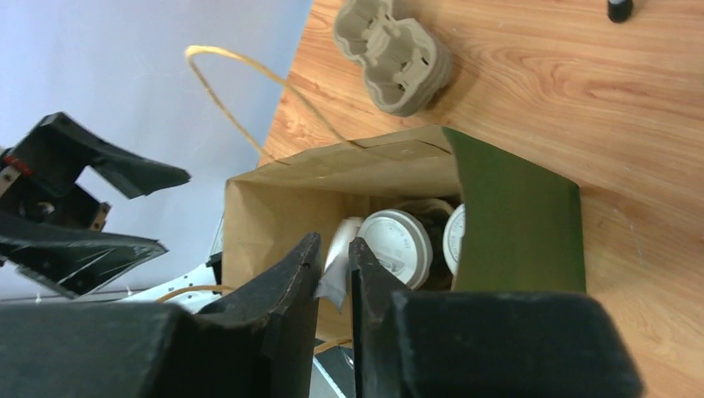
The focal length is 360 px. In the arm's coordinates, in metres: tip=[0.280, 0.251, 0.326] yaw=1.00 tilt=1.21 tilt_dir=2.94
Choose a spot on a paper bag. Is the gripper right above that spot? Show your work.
Paper bag: at (526, 202)
Going straight down, the gripper lands at: (549, 252)
Offset right in the image: about 0.032 m, after correcting for the viewing angle (in raw pixels, the point is left of the landing spot)
Offset up in the image: about 0.029 m
Image right, in the arm's axes = (cos(yaw), sin(yaw)) = (cos(1.00), sin(1.00)) = (0.540, 0.841)
Image up, in the arm's axes = (-sin(yaw), cos(yaw)) = (-0.841, 0.540)
Move = offset right * image right + offset up * image up = 0.032 * (0.540, 0.841) + 0.029 * (-0.841, 0.540) = (-0.007, 0.043) m
Target = tip + move = (0.280, 0.251) + (-0.007, 0.043) = (0.273, 0.294) m
Length of the move = sqrt((-0.007)^2 + 0.043^2) = 0.044 m
Lined up (within 0.02 m)? 0.044 >= 0.02, so no
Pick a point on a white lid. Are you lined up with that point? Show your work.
White lid: at (392, 231)
Going straight down, the gripper lands at: (549, 252)
Offset right in the image: about -0.110 m
Offset up in the image: about 0.021 m
Image right, in the arm's axes = (cos(yaw), sin(yaw)) = (cos(1.00), sin(1.00)) = (0.540, 0.841)
Image up, in the arm's axes = (-sin(yaw), cos(yaw)) = (-0.841, 0.540)
Move = offset right * image right + offset up * image up = -0.110 * (0.540, 0.841) + 0.021 * (-0.841, 0.540) = (-0.077, -0.081) m
Target = tip + move = (0.280, 0.251) + (-0.077, -0.081) = (0.203, 0.170) m
Length of the move = sqrt((-0.077)^2 + (-0.081)^2) = 0.112 m
Lined up (within 0.02 m)? 0.112 >= 0.02, so no
